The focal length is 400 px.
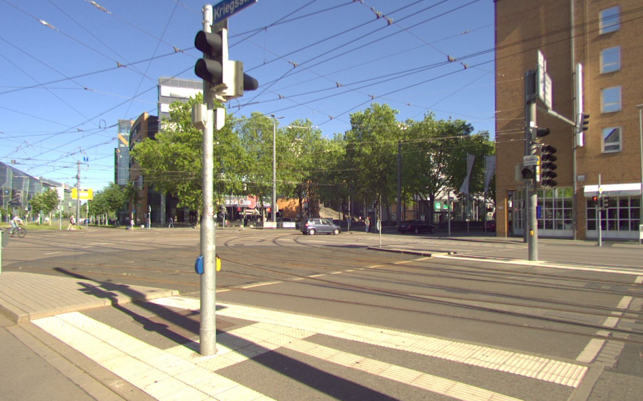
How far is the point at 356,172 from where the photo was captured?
6845 centimetres

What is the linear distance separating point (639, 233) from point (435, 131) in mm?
37344

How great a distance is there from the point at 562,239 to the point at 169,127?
55162mm

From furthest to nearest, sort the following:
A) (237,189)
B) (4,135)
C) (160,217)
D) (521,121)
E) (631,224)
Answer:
(160,217) > (237,189) > (521,121) > (631,224) > (4,135)

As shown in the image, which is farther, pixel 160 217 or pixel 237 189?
pixel 160 217

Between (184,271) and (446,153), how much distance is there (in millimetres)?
58691

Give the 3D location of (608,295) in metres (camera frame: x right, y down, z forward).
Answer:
(5.24, 1.69, 7.60)

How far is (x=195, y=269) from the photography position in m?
11.4

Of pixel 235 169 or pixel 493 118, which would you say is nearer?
pixel 493 118

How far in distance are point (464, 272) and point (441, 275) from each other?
3.86 feet

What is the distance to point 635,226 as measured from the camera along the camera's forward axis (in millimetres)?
28258

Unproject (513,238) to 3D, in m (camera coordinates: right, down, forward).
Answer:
(15.74, 3.03, 33.85)

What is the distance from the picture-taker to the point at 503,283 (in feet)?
29.8

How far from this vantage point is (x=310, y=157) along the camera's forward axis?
260 ft

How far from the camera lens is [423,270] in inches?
446

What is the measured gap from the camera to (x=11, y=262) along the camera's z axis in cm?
1293

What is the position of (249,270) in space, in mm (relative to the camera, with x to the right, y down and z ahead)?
(-2002, 1889, 10960)

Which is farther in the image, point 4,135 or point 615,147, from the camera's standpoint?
point 615,147

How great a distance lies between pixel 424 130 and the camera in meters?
63.8

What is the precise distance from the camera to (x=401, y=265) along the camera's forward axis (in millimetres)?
12642

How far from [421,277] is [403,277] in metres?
0.45

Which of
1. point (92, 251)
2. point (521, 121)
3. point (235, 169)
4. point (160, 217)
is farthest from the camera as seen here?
point (160, 217)

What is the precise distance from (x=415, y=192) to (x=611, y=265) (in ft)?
117
